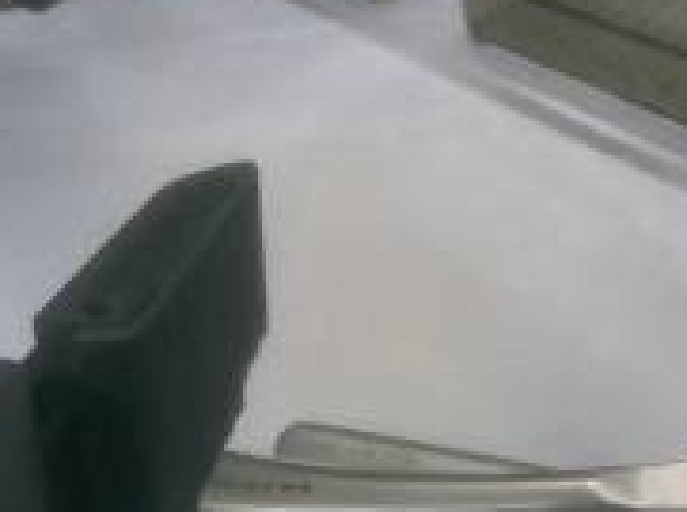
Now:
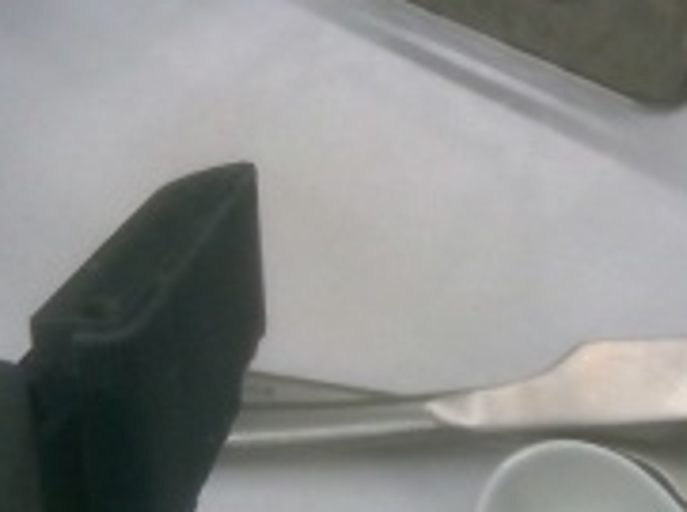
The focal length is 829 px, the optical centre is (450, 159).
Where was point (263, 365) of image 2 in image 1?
[400, 431]
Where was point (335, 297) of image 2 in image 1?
[468, 360]
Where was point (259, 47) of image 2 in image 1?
[365, 97]
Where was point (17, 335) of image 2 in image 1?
hidden
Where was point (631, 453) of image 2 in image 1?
out of view
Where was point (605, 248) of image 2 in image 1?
out of view
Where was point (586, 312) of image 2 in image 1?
out of view
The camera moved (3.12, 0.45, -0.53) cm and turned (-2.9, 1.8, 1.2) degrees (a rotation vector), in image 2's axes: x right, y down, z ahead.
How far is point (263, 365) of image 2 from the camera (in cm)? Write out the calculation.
Same point in image 1: (400, 431)
Lens distortion: small
Corrected for the turn = (400, 431) rotated by (2.9, -1.8, -1.2) degrees = (380, 387)
Shift in x = 380 - 263 = 117 px
Pixels from centre = 380 - 450 = -70 px
Depth = (focal length · move right - pixels from centre · move ahead) / shift = (829 · 3.12 - (-70) · (-0.53)) / 117 = (2586.48 - 37.1) / 117 = 2549.38 / 117 = 21.8 cm
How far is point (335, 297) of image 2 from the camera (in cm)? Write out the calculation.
Same point in image 1: (468, 360)
Lens distortion: small
Corrected for the turn = (468, 360) rotated by (2.9, -1.8, -1.2) degrees = (446, 316)
Shift in x = 446 - 335 = 111 px
Pixels from centre = 446 - 450 = -4 px
Depth = (focal length · move right - pixels from centre · move ahead) / shift = (829 · 3.12 - (-4) · (-0.53)) / 111 = (2586.48 - 2.12) / 111 = 2584.36 / 111 = 23.3 cm
